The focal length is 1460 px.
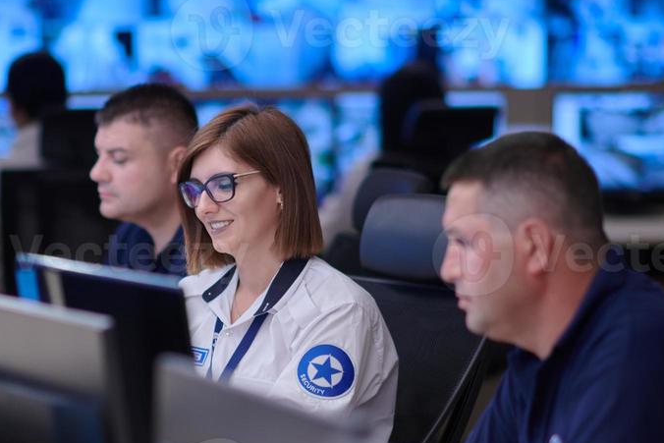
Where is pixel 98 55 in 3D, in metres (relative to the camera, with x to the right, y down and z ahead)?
(-1.00, -0.71, 6.28)

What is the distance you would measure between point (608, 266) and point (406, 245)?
0.86 m

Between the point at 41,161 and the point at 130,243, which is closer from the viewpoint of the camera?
the point at 130,243

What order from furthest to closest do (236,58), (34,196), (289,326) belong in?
(236,58) → (34,196) → (289,326)

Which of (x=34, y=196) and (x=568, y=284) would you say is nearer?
(x=568, y=284)

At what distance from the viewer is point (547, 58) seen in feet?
21.9

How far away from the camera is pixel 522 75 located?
261 inches

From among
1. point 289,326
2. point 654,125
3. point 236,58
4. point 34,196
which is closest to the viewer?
point 289,326

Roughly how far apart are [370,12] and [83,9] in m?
1.26

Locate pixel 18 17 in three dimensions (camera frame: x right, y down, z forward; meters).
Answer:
(-1.32, -0.86, 6.15)

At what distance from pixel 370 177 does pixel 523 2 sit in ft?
9.32

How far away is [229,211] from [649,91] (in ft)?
11.5

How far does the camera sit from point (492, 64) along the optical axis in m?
6.63

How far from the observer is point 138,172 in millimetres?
3005

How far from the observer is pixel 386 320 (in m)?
2.76

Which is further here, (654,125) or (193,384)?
(654,125)

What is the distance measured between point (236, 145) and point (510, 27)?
172 inches

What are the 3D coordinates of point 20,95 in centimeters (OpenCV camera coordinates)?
(-106, -43, 496)

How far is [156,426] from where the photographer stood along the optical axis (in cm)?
133

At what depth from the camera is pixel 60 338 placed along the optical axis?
1422mm

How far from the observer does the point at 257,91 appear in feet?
18.3

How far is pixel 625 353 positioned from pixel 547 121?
4.01 m

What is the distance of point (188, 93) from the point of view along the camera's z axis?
5593mm
